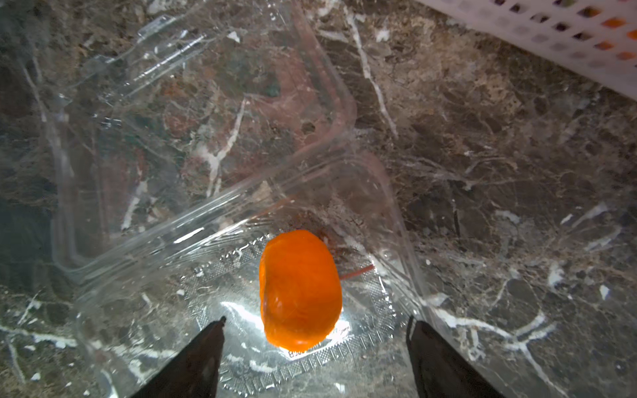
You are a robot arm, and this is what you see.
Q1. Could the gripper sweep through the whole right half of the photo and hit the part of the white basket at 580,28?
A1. yes

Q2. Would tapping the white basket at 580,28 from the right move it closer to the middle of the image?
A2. yes

